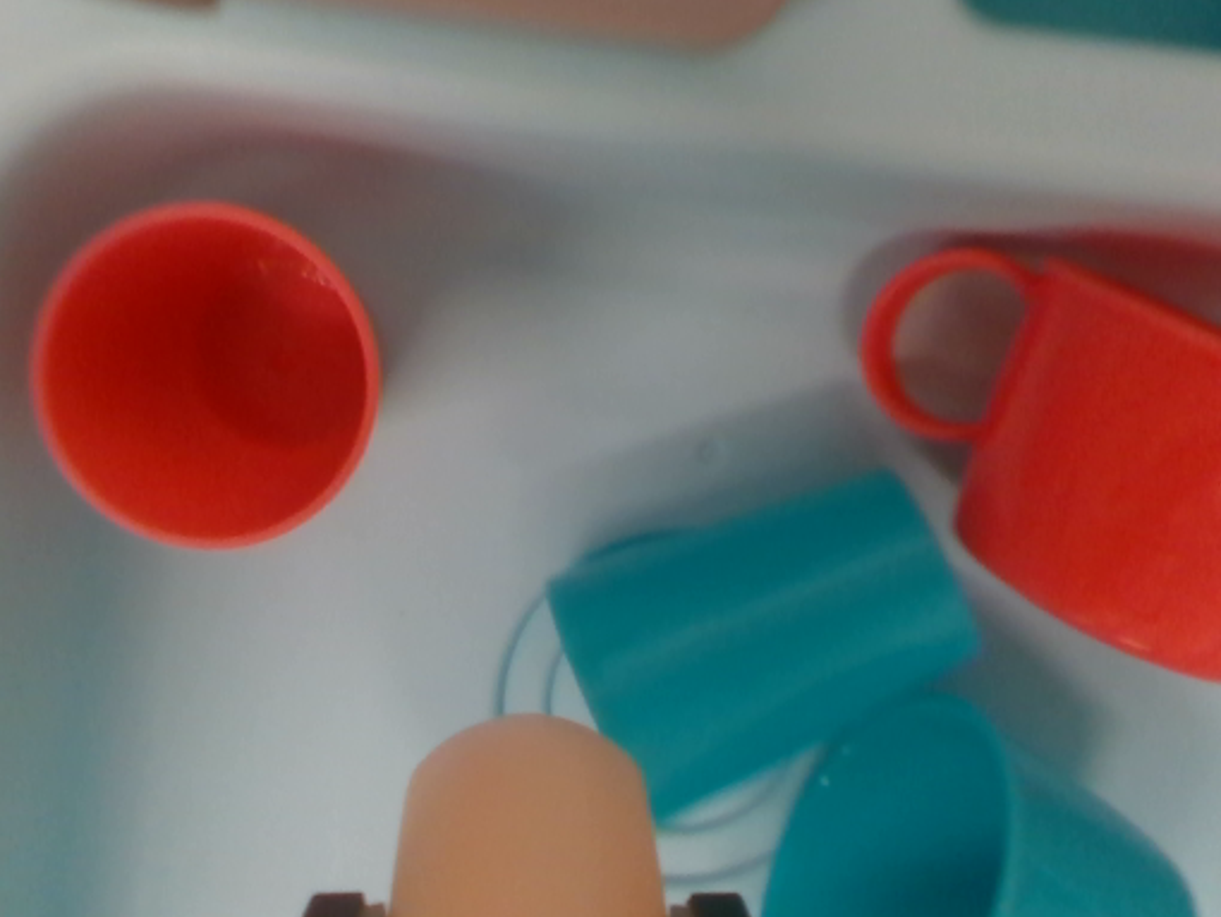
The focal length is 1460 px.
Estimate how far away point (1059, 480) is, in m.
0.193
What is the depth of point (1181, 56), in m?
0.162
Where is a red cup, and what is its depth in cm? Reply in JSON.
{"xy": [204, 355], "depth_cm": 22.3}
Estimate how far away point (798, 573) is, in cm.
20.4
